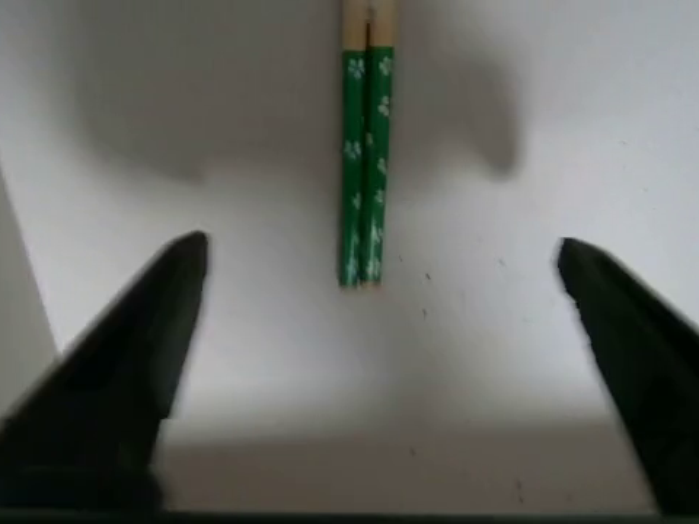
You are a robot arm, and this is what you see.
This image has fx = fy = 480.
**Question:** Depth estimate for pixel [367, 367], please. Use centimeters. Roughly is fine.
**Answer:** Approximately 19 cm.

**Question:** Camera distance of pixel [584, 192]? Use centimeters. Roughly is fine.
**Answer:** Its depth is about 16 cm.

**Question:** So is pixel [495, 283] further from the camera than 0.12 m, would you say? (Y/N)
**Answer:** Y.

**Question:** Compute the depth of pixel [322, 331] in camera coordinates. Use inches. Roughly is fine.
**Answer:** Around 7 in.

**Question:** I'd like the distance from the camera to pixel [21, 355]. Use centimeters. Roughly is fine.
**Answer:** Somewhere near 15 cm.

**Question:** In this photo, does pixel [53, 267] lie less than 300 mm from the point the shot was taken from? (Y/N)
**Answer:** Y.

